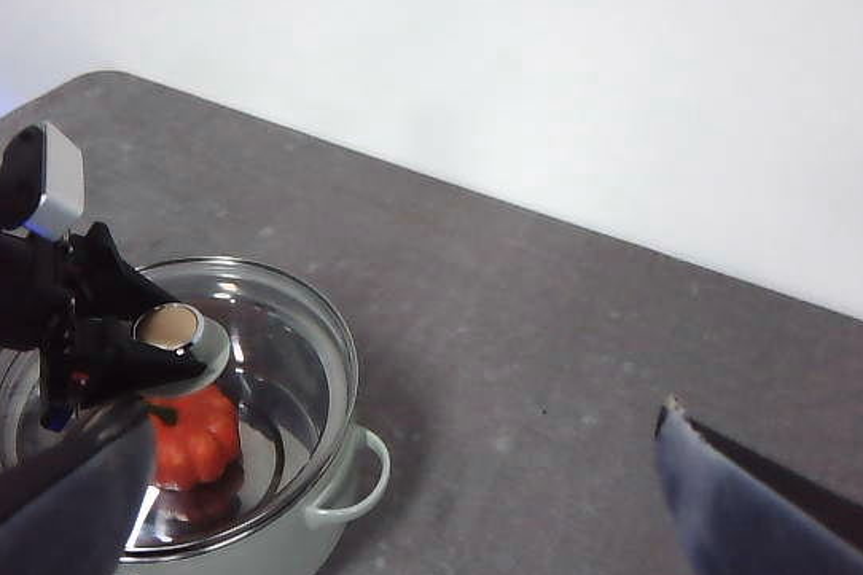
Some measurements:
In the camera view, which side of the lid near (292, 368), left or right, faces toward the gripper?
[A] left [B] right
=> B
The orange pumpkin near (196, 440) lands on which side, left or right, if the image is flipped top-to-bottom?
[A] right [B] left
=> B
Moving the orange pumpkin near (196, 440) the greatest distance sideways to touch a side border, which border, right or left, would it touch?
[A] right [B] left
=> A
